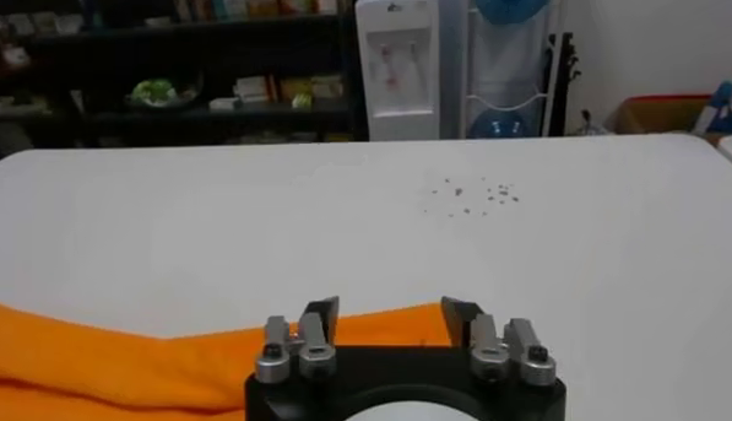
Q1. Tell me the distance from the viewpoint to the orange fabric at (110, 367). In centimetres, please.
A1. approximately 34.6 centimetres

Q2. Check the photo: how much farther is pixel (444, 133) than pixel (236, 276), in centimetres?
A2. approximately 162.3 centimetres

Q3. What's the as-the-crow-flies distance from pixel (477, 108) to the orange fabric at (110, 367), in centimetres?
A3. approximately 170.5 centimetres

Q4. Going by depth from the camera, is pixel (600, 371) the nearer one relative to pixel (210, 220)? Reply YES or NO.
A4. YES

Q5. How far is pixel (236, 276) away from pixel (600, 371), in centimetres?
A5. approximately 34.3 centimetres

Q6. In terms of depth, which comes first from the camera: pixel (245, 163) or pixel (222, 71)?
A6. pixel (245, 163)

